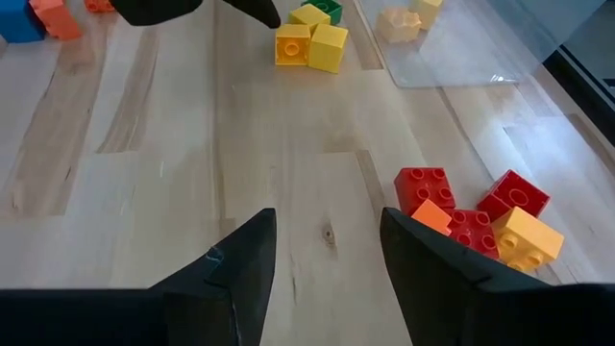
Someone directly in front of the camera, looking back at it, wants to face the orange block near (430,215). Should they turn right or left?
left

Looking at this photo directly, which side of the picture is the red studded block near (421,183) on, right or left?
right

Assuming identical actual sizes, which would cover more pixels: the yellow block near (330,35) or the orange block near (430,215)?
the orange block

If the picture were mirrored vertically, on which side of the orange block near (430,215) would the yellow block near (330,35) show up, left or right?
left

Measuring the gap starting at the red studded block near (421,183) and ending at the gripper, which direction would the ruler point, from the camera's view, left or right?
left

